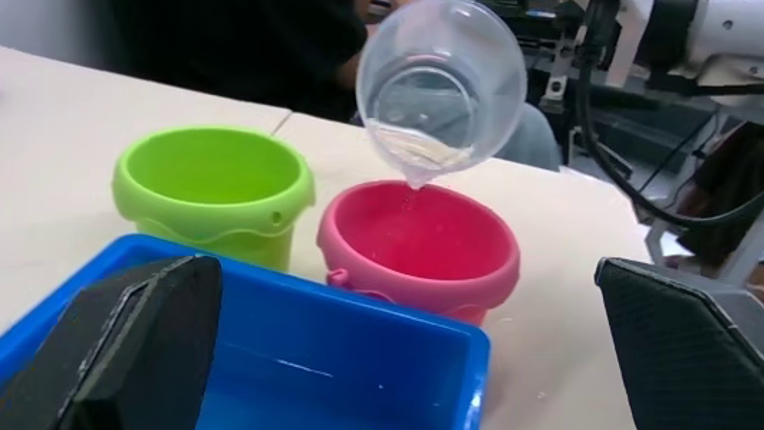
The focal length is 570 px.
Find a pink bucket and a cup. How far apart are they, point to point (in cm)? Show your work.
Pink bucket: at (421, 245), depth ≈ 37.8 cm
Cup: at (440, 85), depth ≈ 33.4 cm
Offset across the image ≈ 9.1 cm
Depth offset = 37.8 - 33.4 = 4.4 cm
Straight-line distance = √(offset across the image² + depth offset²) = √(9.1² + 4.4²) = 10.1 cm
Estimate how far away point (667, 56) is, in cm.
31.4
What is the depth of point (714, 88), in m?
0.317
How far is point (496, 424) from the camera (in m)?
0.334
